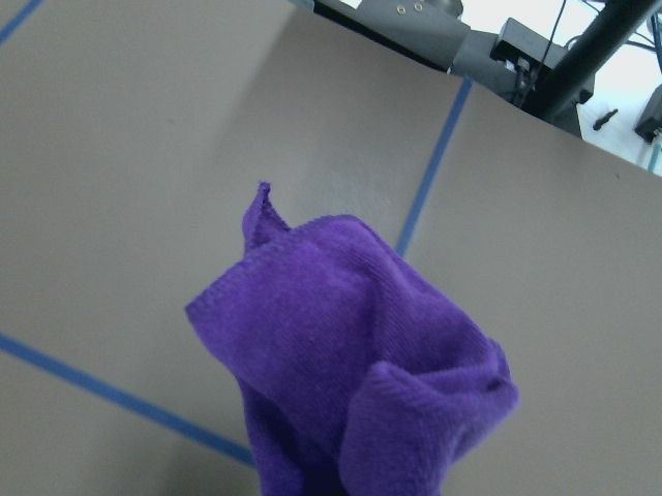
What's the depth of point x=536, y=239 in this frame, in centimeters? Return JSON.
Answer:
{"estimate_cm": 44.1}
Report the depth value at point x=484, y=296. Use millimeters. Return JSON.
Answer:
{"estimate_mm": 413}
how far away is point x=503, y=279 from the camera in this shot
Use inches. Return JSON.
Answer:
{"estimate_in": 16.6}
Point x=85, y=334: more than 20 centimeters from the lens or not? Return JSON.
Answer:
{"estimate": true}
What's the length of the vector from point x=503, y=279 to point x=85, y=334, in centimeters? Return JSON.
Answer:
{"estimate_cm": 34.1}
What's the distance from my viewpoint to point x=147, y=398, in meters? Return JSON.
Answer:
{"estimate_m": 0.342}
